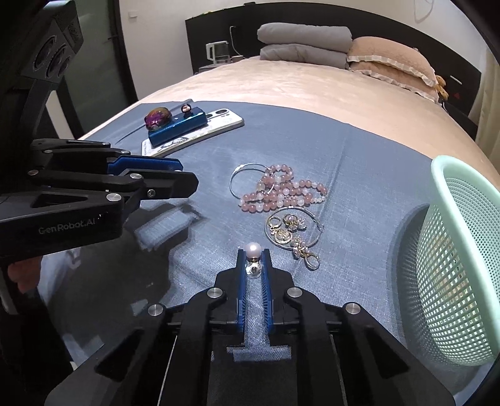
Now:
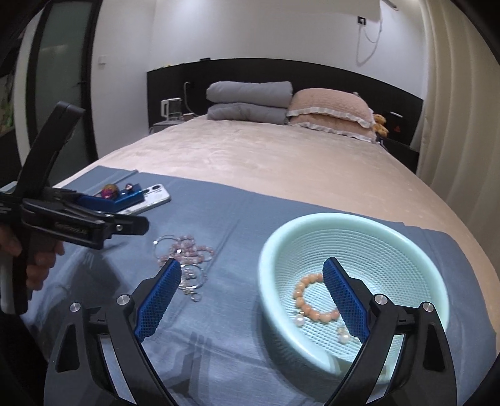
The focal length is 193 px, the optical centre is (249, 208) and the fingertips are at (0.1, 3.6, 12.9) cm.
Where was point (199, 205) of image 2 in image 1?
[286, 131]
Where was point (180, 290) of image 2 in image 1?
[286, 249]
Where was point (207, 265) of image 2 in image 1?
[319, 210]
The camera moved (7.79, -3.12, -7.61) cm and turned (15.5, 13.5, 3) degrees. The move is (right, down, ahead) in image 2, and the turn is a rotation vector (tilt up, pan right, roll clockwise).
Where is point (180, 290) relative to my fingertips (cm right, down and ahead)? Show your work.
Same point in image 1: (286, 249)
Lens distortion: too large to triangulate
Depth ≈ 20.1 cm
Right of the camera ≈ -8.0 cm
Down from the camera ≈ 9.6 cm
From the fingertips = (right, down, depth) − fingertips = (-8.0, 9.6, 20.1) − (0.1, 3.6, 12.9) = (-8.1, 6.0, 7.2) cm
If I closed now, would that point be between the fingertips? no
